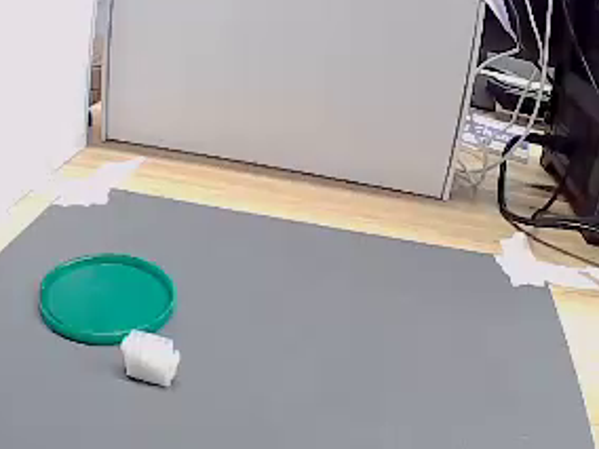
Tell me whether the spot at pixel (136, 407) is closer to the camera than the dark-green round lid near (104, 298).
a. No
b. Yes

b.

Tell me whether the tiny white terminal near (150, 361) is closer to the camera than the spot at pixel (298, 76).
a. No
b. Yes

b.

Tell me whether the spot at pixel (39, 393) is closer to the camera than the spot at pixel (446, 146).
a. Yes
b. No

a.

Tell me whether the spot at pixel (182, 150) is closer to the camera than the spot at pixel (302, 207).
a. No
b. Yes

a.

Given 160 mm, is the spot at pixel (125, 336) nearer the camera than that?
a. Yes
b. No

b.

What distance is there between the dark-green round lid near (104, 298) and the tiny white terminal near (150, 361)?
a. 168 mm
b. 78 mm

b.

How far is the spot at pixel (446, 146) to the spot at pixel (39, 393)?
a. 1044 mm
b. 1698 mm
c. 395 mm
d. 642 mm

c.

